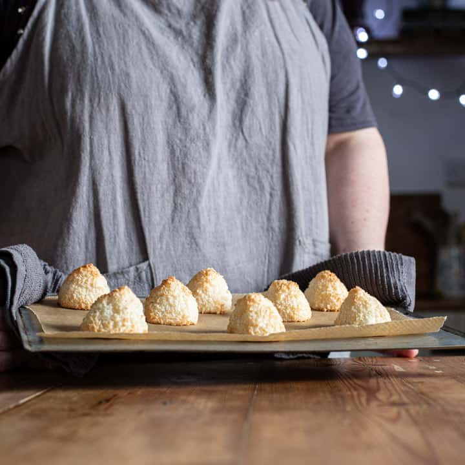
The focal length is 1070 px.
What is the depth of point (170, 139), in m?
1.239
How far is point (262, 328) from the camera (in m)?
0.966
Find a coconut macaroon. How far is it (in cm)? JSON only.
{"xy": [116, 313], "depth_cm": 93.6}
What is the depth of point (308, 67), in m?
1.318
